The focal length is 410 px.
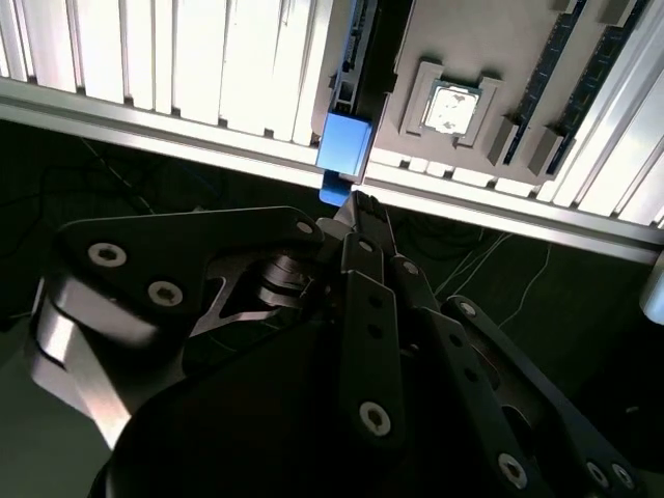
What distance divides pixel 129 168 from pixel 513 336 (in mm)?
1513

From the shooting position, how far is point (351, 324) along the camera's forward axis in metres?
0.084

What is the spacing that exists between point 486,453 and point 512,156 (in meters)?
0.294

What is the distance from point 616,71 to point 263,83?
0.896 ft

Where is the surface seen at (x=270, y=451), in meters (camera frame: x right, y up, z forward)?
(-0.009, -0.031, 0.061)

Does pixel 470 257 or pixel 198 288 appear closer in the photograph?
pixel 198 288

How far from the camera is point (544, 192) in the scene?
1.195ft

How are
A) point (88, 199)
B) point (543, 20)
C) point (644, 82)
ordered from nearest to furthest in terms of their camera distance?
point (543, 20) → point (644, 82) → point (88, 199)

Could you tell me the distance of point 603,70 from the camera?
282mm

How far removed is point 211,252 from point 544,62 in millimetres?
304

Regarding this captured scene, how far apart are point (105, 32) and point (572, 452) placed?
385 mm

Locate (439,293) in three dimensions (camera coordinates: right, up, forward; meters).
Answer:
(0.396, -0.168, 1.496)

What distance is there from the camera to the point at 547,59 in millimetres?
290

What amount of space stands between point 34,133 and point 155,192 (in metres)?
0.392

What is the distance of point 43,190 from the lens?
1348 mm

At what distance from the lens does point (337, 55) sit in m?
0.311

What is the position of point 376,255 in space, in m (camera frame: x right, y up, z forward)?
(0.013, -0.003, 0.121)

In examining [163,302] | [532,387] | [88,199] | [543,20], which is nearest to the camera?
[163,302]

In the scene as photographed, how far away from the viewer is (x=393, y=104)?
0.323 metres

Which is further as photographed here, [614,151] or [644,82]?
[614,151]

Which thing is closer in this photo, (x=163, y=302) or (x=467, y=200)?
(x=163, y=302)

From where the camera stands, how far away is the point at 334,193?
19.6 cm

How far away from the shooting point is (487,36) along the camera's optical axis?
29.4cm
